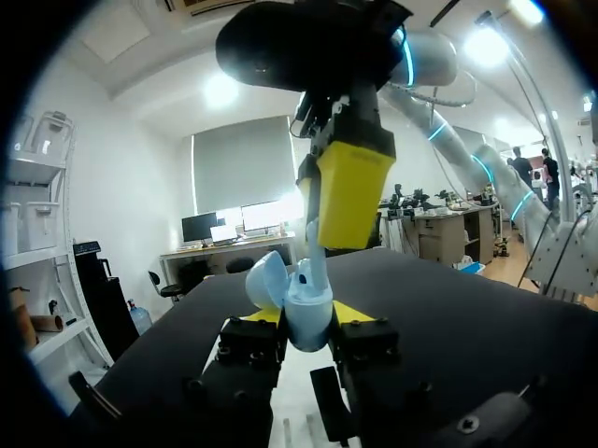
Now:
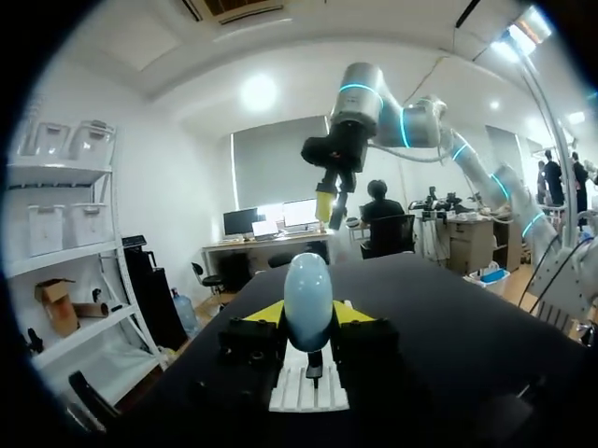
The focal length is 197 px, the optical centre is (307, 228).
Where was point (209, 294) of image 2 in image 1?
[170, 305]
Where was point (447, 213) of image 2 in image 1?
[414, 210]
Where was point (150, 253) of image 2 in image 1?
[105, 261]
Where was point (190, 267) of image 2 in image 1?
[147, 276]
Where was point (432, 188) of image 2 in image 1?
[397, 185]
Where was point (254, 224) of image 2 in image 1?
[213, 229]
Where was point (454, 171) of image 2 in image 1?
[419, 166]
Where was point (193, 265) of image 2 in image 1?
[150, 274]
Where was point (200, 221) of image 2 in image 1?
[157, 227]
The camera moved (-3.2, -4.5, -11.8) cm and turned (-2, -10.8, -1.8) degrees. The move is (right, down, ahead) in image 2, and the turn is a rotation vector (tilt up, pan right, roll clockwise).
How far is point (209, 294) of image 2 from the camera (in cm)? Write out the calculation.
In image 1: (170, 305)
Lens distortion: too large to triangulate
Depth by eye ≈ 231.7 cm
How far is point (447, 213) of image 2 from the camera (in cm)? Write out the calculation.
In image 1: (414, 210)
Lens distortion: too large to triangulate
Depth by eye ≈ 169.4 cm
